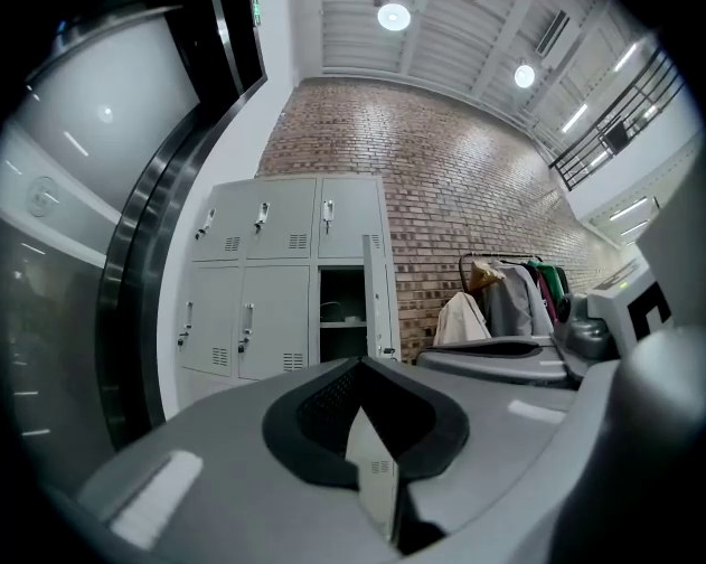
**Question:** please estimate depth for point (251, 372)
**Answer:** 20 in

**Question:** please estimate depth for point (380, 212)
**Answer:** 28 in

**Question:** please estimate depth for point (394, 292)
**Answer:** 24 in

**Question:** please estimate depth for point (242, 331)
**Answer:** 21 in

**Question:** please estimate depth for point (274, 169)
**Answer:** 48 in

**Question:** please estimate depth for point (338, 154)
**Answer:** 52 in

